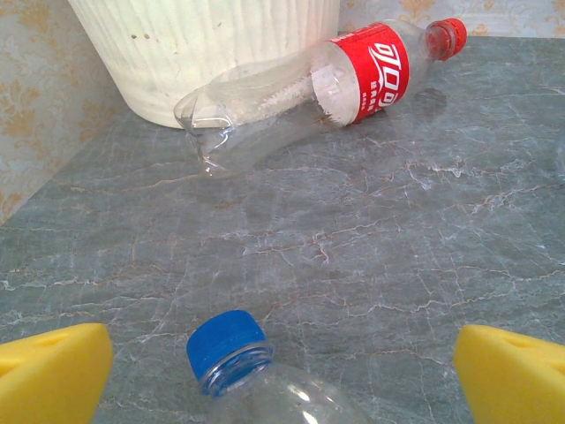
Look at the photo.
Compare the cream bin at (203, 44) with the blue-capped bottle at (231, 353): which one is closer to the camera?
the blue-capped bottle

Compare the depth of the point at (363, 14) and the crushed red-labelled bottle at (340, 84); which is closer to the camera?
the crushed red-labelled bottle at (340, 84)

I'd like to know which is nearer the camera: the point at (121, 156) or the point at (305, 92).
the point at (305, 92)

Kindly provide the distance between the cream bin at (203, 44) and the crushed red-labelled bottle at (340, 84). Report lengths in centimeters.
9.8 cm

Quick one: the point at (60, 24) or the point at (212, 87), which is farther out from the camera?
the point at (60, 24)

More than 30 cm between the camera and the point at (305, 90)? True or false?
false

